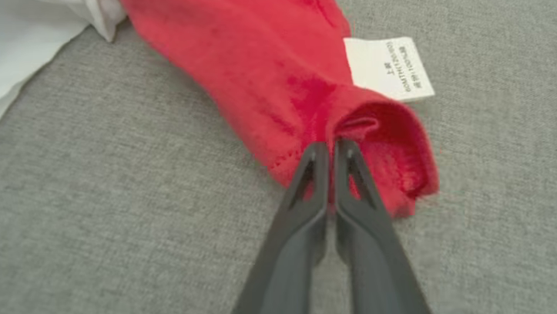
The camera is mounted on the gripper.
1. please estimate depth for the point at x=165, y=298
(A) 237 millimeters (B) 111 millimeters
(B) 111 millimeters
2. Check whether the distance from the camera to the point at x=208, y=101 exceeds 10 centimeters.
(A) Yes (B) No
(A) Yes
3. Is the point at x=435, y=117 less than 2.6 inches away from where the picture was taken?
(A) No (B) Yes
(A) No
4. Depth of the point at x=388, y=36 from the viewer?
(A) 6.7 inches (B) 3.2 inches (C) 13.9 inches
(A) 6.7 inches
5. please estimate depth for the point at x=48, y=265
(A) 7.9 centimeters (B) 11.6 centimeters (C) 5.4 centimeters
(B) 11.6 centimeters
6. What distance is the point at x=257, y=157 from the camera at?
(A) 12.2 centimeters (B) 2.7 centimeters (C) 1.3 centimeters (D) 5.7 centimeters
(A) 12.2 centimeters
